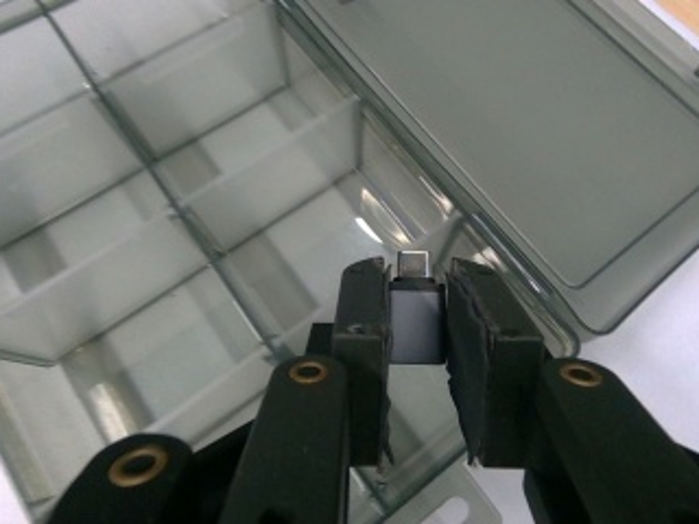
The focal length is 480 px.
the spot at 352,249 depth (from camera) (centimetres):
17.3
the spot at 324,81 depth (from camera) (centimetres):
19.3
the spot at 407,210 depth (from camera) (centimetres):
17.6
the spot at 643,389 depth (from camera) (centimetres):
15.7
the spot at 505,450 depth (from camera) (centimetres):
7.2
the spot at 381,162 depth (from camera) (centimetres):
18.1
